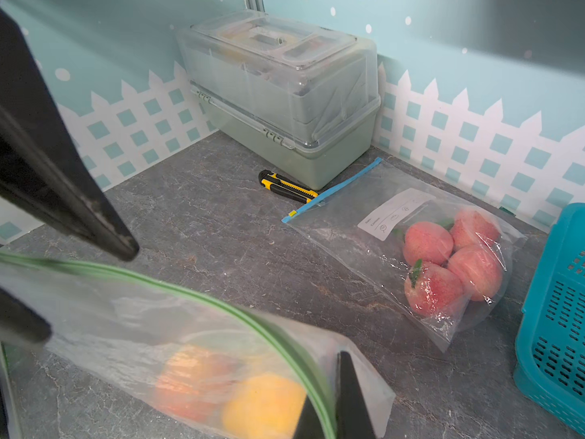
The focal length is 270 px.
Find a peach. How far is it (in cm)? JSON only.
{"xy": [428, 244], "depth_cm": 40.2}
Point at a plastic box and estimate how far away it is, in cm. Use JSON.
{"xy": [284, 74], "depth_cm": 42.6}
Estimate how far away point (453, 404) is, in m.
0.33
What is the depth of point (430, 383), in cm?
34.3
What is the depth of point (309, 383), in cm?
6.9
